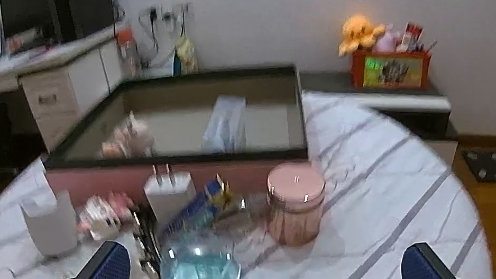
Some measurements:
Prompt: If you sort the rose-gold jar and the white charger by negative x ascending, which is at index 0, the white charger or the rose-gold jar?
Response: The rose-gold jar

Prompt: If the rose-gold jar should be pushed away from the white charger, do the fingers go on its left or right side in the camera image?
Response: Left

